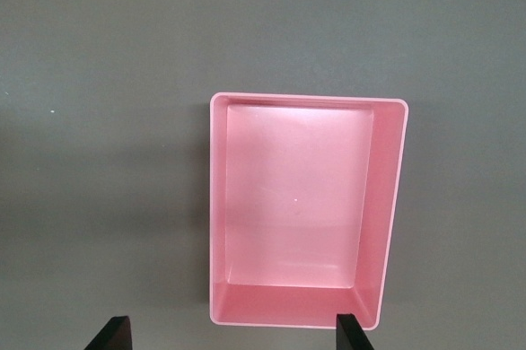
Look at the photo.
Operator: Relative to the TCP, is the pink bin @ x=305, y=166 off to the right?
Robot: yes
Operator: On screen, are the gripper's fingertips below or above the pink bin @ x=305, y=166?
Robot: The gripper's fingertips appear below the pink bin @ x=305, y=166 in the image.
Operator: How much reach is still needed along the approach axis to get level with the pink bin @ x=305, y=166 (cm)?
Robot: Estimated 38.2 centimeters.
